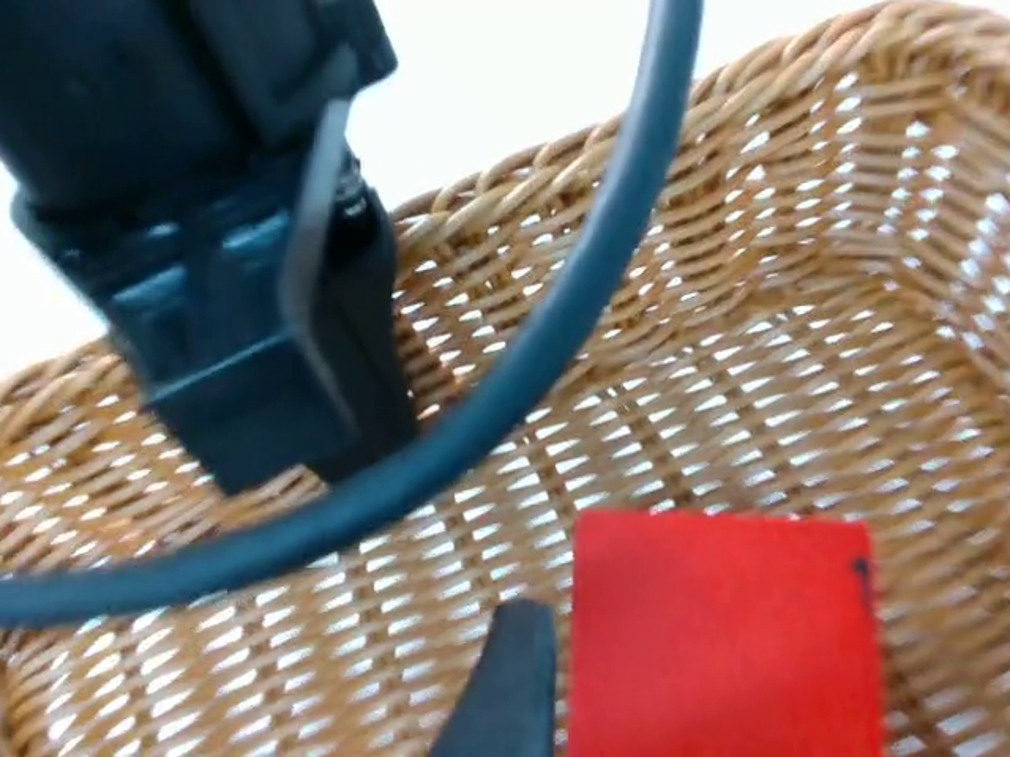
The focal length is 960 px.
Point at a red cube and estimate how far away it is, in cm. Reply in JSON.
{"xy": [726, 633], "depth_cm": 16.7}
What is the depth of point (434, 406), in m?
0.24
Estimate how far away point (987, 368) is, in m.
0.24
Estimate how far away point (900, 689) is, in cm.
20.9
